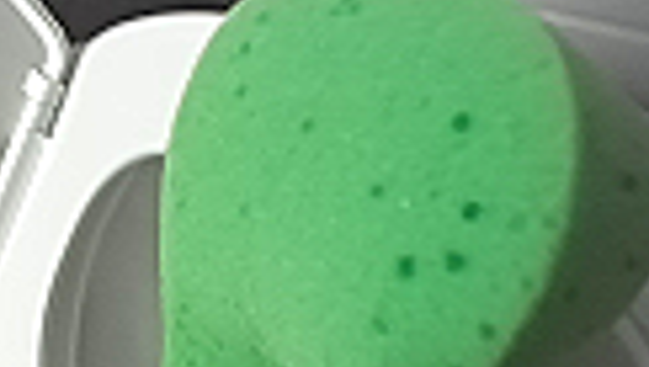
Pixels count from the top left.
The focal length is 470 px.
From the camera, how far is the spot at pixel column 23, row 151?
32.5cm
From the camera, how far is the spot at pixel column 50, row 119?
33.2cm
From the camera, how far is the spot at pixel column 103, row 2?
61.8cm
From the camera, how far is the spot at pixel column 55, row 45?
33.0cm
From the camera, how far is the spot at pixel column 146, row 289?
39.0cm
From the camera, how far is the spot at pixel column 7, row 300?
31.7cm
